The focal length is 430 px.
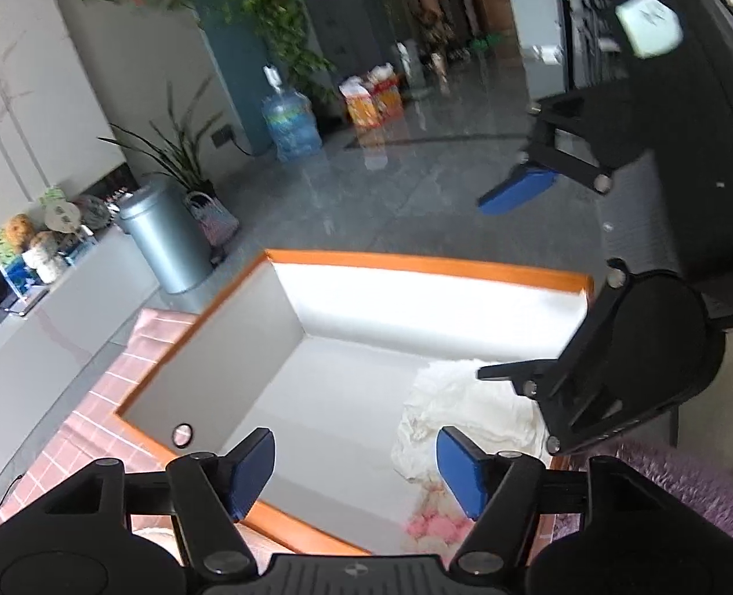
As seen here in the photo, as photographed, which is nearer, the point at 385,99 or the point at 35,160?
the point at 35,160

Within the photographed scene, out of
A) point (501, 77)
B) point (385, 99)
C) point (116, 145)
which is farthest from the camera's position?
point (501, 77)

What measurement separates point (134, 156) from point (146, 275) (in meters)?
0.616

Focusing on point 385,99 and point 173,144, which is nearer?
point 173,144

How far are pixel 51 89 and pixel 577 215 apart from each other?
209.9 cm

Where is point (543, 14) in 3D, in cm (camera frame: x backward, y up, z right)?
(-323.0, 274.8, 168.4)

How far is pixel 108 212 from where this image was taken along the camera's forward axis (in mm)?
1544

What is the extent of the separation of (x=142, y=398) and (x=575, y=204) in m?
1.468

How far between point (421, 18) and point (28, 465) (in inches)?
206.94

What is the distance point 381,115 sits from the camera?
258.0 centimetres

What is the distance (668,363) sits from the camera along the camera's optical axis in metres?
0.117

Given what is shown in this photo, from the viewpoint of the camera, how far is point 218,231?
173.8 centimetres

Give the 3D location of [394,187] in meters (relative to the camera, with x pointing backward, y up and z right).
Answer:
(-1.784, 0.466, 0.117)

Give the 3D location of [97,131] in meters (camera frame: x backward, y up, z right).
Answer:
(-1.524, 0.756, -1.162)

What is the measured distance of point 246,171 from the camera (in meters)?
2.355

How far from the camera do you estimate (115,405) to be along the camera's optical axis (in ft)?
1.444

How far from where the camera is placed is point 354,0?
258.6 centimetres

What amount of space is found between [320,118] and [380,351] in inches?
101.08

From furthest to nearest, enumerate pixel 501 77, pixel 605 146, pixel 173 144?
pixel 501 77
pixel 173 144
pixel 605 146

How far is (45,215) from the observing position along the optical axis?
1324 mm

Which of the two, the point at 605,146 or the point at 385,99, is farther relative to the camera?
the point at 385,99

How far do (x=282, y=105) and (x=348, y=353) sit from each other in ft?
7.228

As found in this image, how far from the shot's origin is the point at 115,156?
5.345 ft
